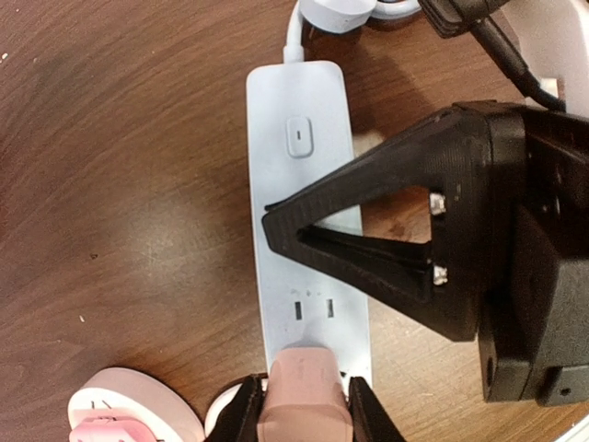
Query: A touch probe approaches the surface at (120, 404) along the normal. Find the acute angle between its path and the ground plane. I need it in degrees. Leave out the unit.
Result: 88
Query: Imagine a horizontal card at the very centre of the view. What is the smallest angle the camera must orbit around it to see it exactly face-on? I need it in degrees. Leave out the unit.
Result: 5
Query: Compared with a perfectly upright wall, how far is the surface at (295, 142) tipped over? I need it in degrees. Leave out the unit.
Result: 84
